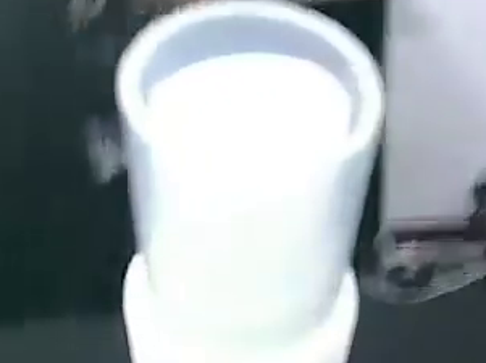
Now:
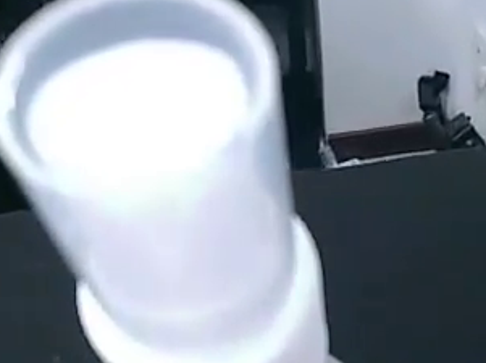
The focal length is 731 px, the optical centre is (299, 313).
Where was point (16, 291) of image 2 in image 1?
hidden
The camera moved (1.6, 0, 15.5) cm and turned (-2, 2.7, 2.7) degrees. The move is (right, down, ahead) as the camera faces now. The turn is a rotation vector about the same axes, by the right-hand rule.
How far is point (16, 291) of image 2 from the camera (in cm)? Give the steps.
Same point in image 1: hidden, so can't triangulate
Depth by eye ≈ 27.9 cm
